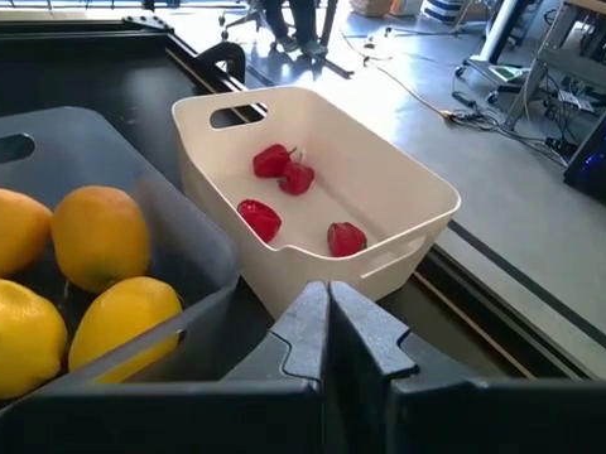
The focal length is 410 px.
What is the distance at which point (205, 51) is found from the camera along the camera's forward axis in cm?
54.6

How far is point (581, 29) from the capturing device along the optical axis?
103.87 inches

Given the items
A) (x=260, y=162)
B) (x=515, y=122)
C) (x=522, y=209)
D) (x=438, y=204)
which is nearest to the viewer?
(x=438, y=204)

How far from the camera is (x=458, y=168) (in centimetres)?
225.5

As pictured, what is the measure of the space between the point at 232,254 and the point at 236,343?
8.2cm

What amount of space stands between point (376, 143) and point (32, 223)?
0.248m

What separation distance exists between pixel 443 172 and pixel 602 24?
4.786 feet

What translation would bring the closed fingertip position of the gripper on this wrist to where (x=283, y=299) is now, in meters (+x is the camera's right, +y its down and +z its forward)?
(-0.020, 0.025, 0.140)

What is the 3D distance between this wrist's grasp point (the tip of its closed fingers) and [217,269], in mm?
120

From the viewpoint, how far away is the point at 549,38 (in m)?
2.528

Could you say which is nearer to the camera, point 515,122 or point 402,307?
point 402,307

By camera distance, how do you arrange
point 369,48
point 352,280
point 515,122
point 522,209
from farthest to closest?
point 369,48 → point 515,122 → point 522,209 → point 352,280

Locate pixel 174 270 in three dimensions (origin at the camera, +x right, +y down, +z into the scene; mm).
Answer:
(-81, 27, 256)

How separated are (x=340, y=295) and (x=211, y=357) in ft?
0.565

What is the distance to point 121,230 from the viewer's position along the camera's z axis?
0.782 ft

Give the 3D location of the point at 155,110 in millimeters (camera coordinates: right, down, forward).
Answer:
(-168, -133, 463)

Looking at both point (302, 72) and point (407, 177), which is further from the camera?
point (302, 72)

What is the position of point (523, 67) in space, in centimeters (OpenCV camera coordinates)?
(185.4, -134.6, 348.2)

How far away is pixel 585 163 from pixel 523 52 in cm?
207.1

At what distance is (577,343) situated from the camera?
142.1cm

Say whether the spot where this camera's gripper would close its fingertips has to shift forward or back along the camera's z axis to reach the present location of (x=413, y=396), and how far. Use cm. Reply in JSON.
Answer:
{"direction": "back", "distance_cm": 5.7}

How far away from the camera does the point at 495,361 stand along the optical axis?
28.3 centimetres

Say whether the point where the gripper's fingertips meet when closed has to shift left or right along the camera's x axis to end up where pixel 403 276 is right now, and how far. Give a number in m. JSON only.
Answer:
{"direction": "right", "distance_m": 0.065}

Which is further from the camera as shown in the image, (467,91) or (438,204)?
(467,91)

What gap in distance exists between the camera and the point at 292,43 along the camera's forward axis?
3197 millimetres

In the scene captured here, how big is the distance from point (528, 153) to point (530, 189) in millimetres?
463

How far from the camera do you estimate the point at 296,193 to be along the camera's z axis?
37.9 cm
